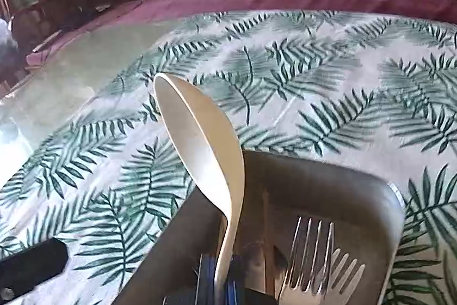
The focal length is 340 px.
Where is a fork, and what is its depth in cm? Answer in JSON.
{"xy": [304, 288], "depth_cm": 17.5}
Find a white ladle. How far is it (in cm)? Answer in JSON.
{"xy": [204, 139], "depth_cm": 13.3}
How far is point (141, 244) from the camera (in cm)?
25.6
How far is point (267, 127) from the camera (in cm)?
31.3
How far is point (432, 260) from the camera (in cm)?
17.9
